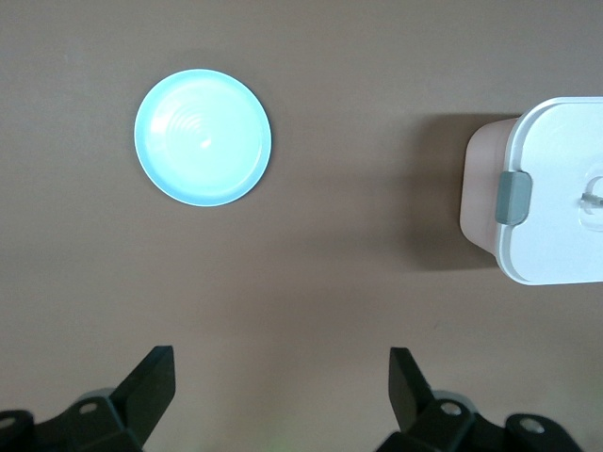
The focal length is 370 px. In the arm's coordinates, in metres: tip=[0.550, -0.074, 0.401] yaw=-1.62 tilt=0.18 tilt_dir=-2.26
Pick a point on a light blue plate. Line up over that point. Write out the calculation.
Light blue plate: at (202, 127)
Spot straight below the gripper: (258, 219)
Error right in the picture ~ -0.074 m
Error up in the picture ~ 0.138 m
Picture right, in the arm's axes = (cos(yaw), sin(yaw)) = (cos(-1.62), sin(-1.62)) = (-0.049, -0.999)
Picture up, in the arm's axes = (-sin(yaw), cos(yaw)) = (0.999, -0.049)
Move = error right * picture right + error up * picture up = -0.074 * (-0.049, -0.999) + 0.138 * (0.999, -0.049) = (0.141, 0.067) m
New position = tip + move = (0.550, -0.074) + (0.141, 0.067) = (0.691, -0.007) m
Length of the move = sqrt(0.141**2 + 0.067**2) = 0.156 m
Lined up to begin with (within 0.02 m)? 0.156 >= 0.02, so no
